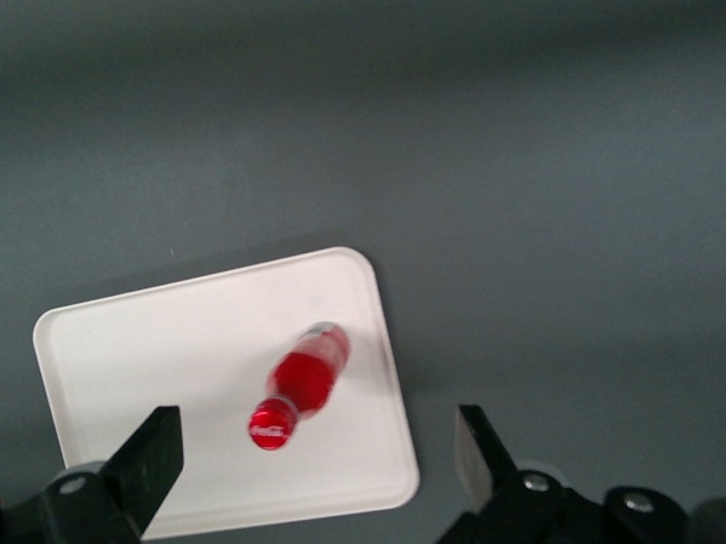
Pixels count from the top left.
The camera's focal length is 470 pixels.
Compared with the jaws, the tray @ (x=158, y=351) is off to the left.
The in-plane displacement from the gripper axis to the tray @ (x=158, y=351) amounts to 17.6 centimeters left and 8.3 centimeters down.
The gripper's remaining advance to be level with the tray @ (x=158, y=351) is 29.8 centimeters.
